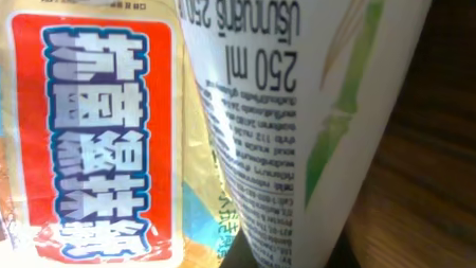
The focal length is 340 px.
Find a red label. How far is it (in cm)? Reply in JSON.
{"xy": [94, 63], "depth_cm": 9.9}
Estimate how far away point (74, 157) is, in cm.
10.4
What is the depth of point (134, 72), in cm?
10.2
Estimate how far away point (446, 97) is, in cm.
7.5
